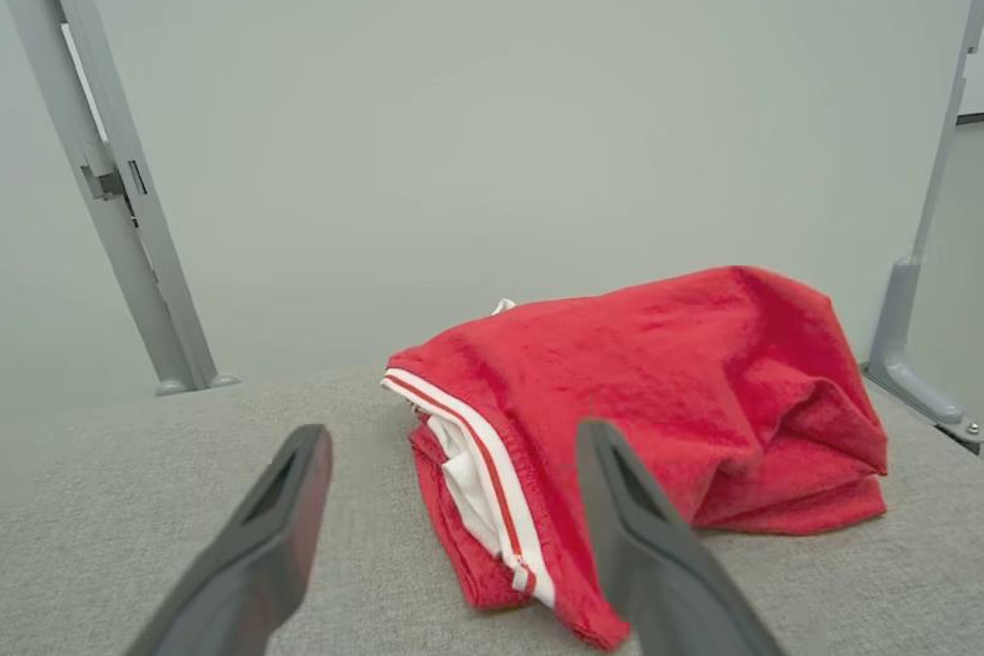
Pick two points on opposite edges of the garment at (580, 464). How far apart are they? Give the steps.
True span ≈ 20.0 cm
Edges: (434, 531), (847, 344)
Apparent span = √((847 − 434)² + (531 − 344)²) = 453 px
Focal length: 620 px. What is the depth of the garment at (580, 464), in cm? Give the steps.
Depth = focal length × true span / apparent span = 620 × 20.0 / 453 = 27.4 cm
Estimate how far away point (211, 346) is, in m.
0.76
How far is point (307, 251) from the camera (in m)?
0.71
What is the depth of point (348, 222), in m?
0.70
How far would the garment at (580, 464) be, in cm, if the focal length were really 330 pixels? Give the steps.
Depth = focal length × true span / apparent span = 330 × 20.0 / 453 = 14.6 cm
